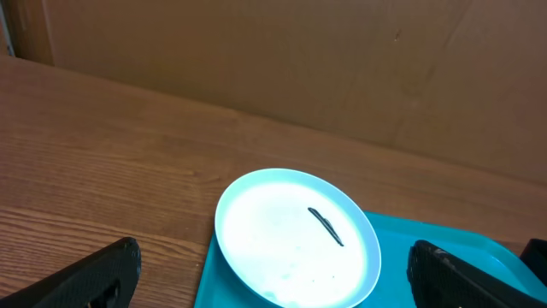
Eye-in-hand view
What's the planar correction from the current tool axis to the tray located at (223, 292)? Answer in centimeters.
5 cm to the left and 15 cm down
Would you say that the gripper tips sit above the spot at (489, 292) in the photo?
yes
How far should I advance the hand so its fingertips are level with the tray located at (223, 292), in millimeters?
98 mm
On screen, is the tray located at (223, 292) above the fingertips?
no
